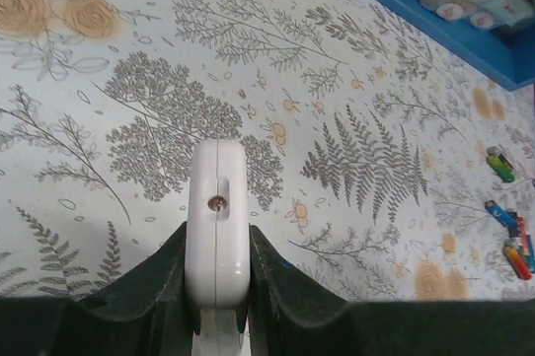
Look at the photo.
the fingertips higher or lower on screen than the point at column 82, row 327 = higher
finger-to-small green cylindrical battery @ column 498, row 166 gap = 422 millimeters
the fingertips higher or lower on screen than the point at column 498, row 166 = lower
